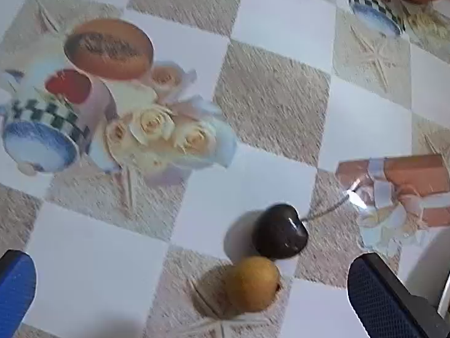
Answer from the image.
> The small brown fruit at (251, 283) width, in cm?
2.6 centimeters.
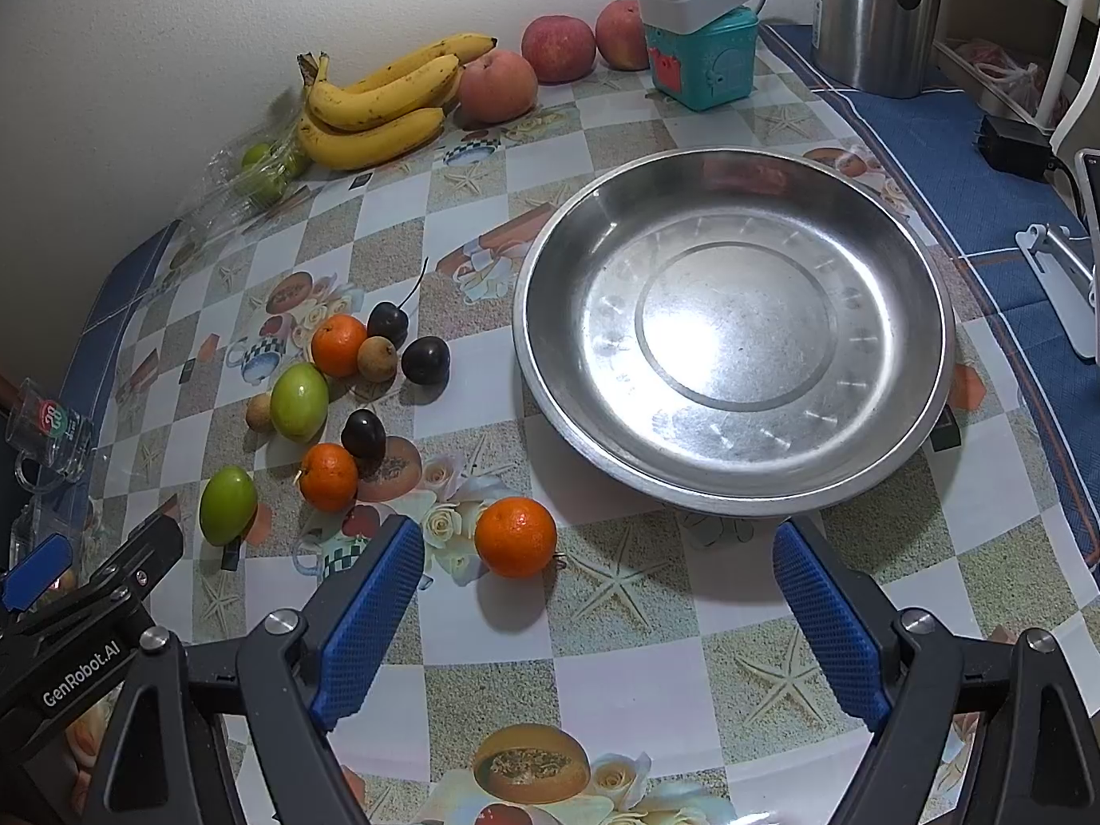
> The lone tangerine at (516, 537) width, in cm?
3.7 centimeters.
